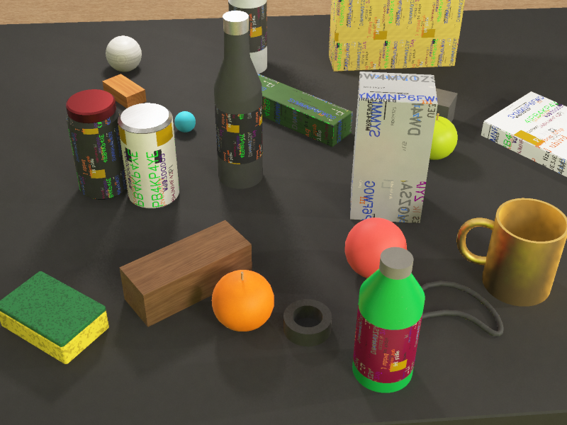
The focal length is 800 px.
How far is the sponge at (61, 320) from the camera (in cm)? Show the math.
True size ≈ 10.5 cm
Edges: (12, 291), (93, 340)
Size in pixels = √((93 − 12)² + (340 − 291)²) = 95 px
Distance = focal length × true size / size in pixels = 800 × 10.5 / 95 = 88.4 cm
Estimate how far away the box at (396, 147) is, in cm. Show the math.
True size ≈ 8.8 cm
Edges: (354, 144), (430, 150)
Size in pixels = √((430 − 354)² + (150 − 144)²) = 76 px
Distance = focal length × true size / size in pixels = 800 × 8.8 / 76 = 92.6 cm
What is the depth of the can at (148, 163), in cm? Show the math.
True size ≈ 13.3 cm
Edges: (143, 103), (153, 208)
Size in pixels = √((153 − 143)² + (208 − 103)²) = 105 px
Distance = focal length × true size / size in pixels = 800 × 13.3 / 105 = 101.3 cm
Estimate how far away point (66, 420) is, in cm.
77.1
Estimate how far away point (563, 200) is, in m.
1.048
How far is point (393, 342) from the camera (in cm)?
75.4
